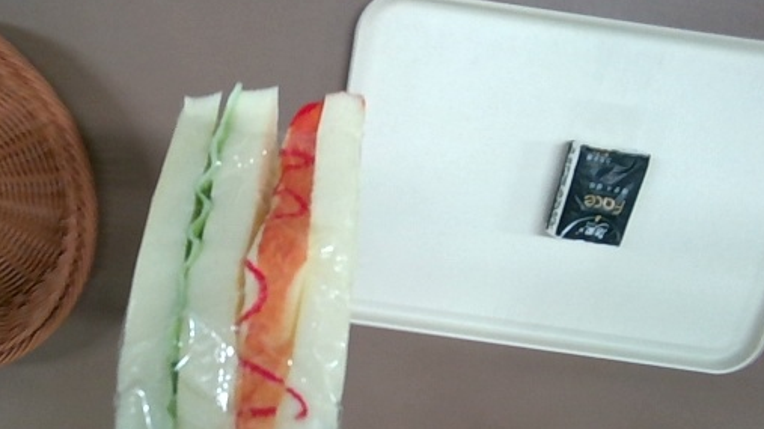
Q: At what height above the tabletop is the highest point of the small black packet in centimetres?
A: It reaches 3.2 cm.
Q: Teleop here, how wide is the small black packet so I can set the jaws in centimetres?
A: I'd estimate 5.5 cm.
